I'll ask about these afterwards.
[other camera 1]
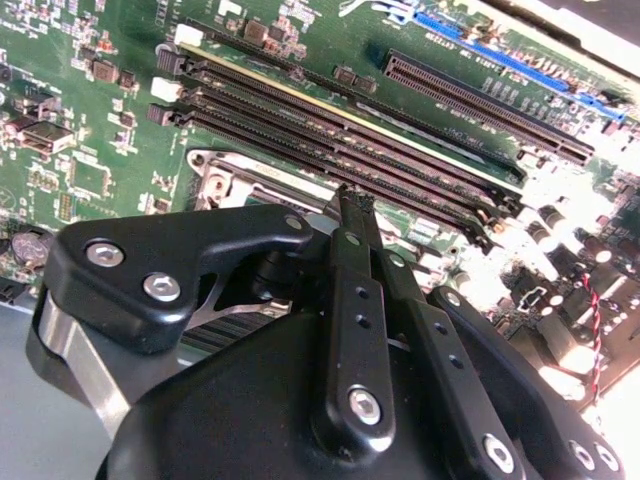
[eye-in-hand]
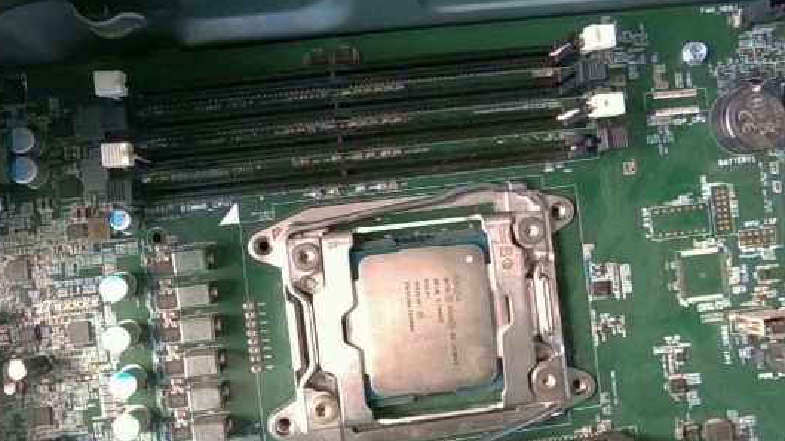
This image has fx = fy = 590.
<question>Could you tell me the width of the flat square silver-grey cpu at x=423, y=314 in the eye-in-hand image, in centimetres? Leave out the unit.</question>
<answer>4</answer>
